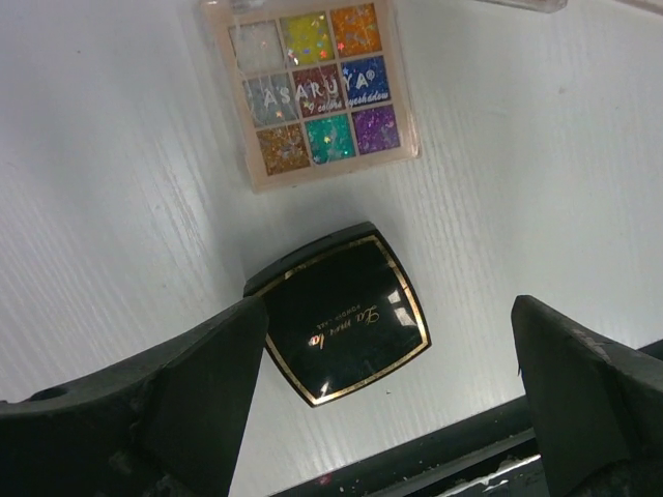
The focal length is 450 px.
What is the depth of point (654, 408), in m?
0.068
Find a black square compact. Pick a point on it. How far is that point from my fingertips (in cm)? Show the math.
Where the fingertips would meet: at (388, 306), depth ≈ 14.9 cm
Black square compact: at (346, 316), depth ≈ 18.9 cm
Ahead = object depth − fingertip depth = 18.9 − 14.9 = 4.0 cm
Right of the fingertips ≈ -1.8 cm
Down from the fingertips ≈ 0.9 cm
Distance = √(ahead² + right² + down²) = √(4.0² + (-1.8)² + 0.9²) = 4.5 cm
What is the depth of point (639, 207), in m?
0.230
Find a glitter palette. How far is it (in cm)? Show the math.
Pixel: (309, 51)
Edge pixels: (236, 96), (398, 59)
Span in the image = √((398 − 236)² + (96 − 59)²) = 166 px
Physical span ≈ 6.6 cm
Depth = focal length × physical span / span in the image = 450 × 6.6 / 166 = 17.9 cm
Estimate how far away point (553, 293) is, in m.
0.232
